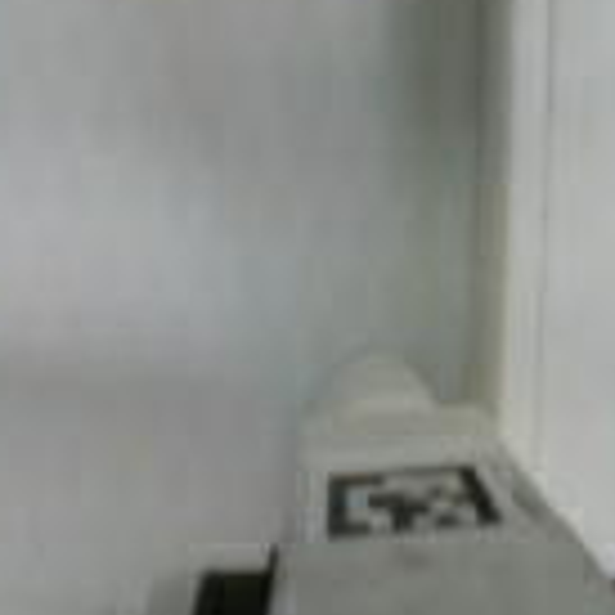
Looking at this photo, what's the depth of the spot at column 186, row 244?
15.0 cm
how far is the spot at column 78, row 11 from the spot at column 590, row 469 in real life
11.2 cm
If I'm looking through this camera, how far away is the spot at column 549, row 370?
12.4 cm
